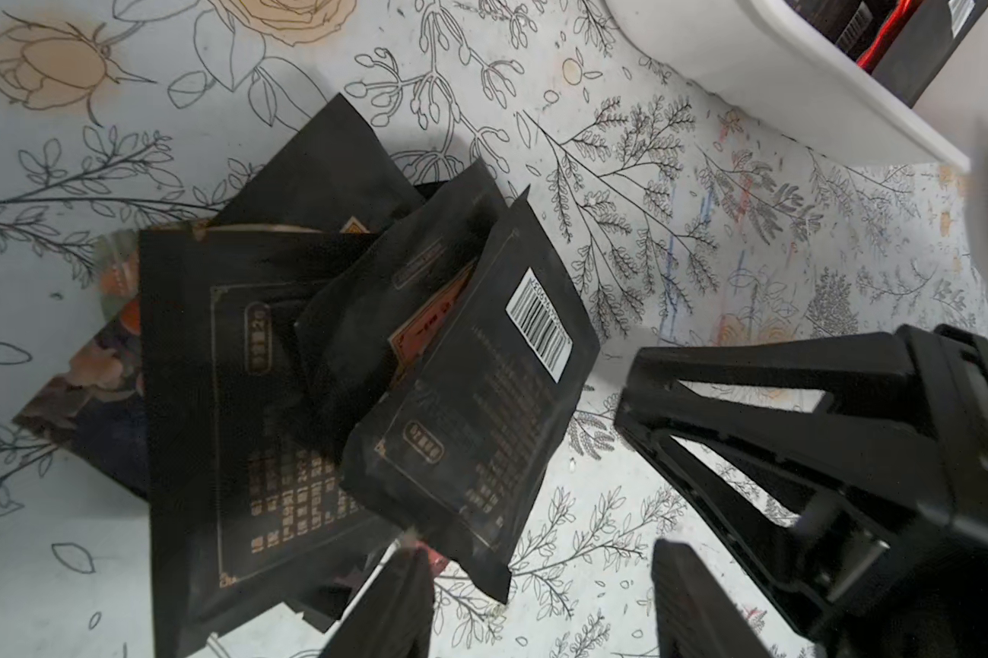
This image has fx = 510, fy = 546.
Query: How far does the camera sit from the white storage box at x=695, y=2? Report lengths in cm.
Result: 16.2 centimeters
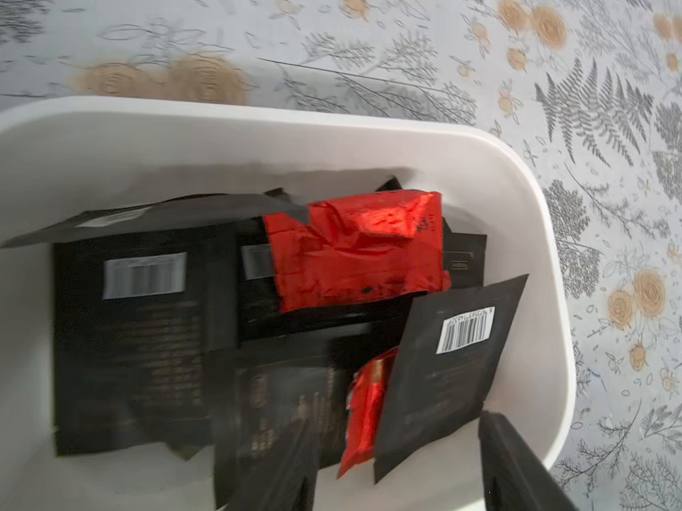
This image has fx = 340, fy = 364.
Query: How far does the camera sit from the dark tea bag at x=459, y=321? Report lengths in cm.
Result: 14.9 centimeters
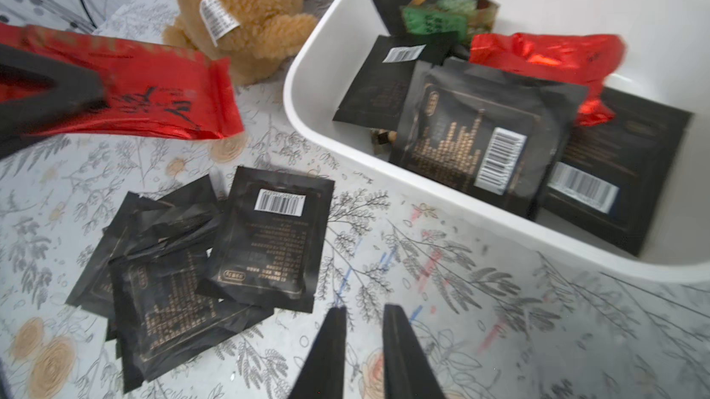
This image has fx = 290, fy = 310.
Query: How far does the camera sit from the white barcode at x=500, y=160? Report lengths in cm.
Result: 16.9 centimeters
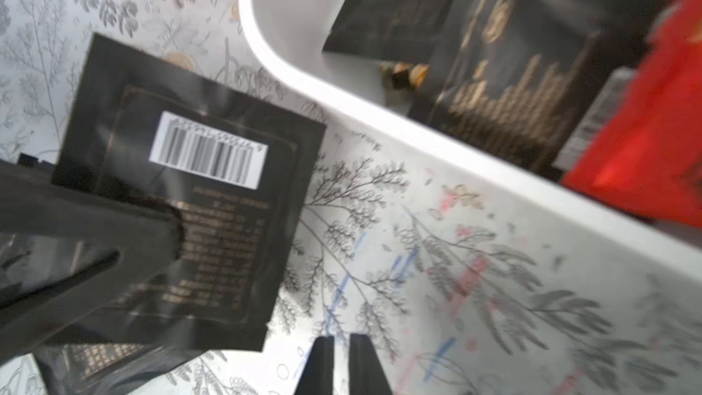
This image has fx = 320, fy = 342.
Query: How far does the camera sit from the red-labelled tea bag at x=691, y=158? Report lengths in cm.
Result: 8.1 centimeters
